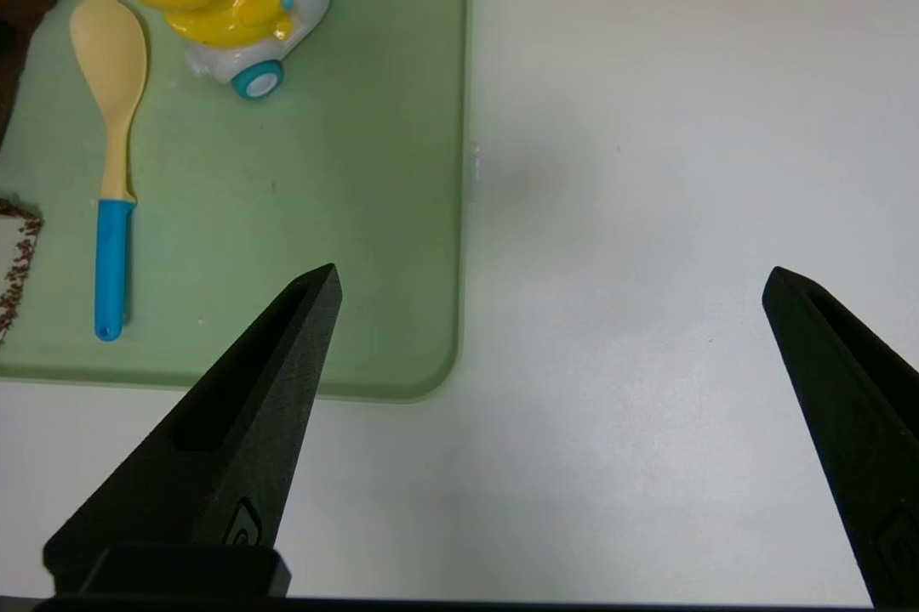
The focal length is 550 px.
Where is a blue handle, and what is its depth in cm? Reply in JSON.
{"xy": [113, 209], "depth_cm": 29.7}
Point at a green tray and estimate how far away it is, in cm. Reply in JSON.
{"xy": [295, 181], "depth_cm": 30.2}
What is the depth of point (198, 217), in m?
0.31
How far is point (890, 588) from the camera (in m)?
0.08
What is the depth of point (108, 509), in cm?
6.3
